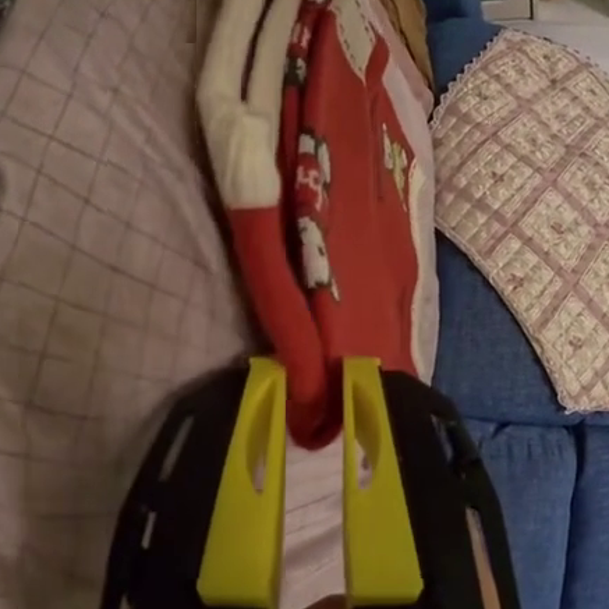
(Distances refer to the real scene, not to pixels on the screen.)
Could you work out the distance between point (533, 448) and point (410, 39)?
about 163.0 centimetres
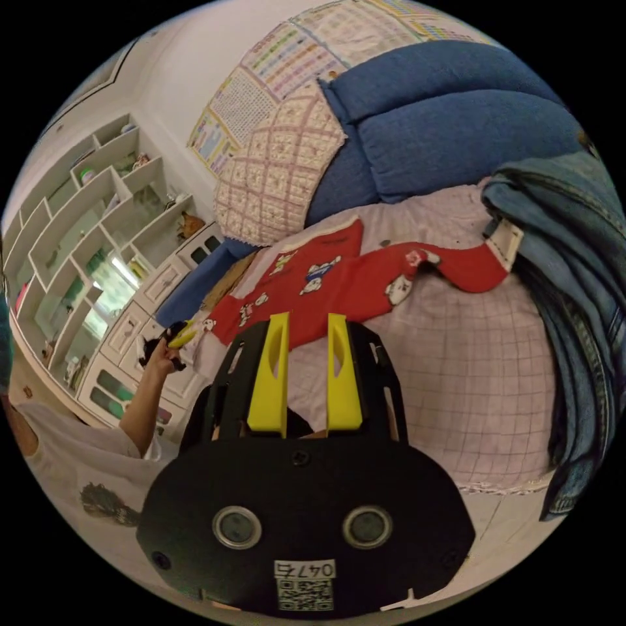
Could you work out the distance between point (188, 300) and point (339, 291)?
about 219.3 centimetres
